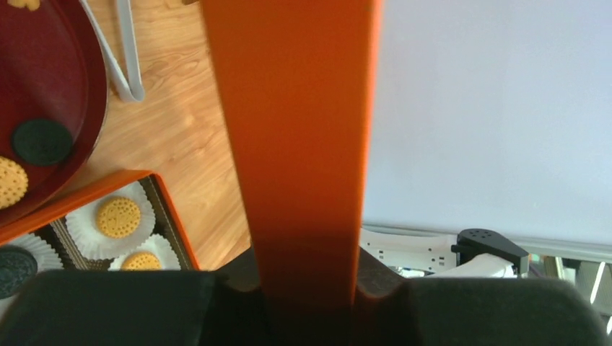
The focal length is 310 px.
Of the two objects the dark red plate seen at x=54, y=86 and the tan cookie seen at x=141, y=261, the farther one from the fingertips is the dark red plate.
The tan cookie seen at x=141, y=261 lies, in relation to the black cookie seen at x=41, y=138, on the right side of it in the image.
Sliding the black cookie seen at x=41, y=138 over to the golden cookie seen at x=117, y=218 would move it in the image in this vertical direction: down.
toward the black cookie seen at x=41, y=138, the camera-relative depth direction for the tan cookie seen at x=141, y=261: farther
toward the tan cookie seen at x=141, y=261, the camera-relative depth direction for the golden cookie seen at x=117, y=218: closer
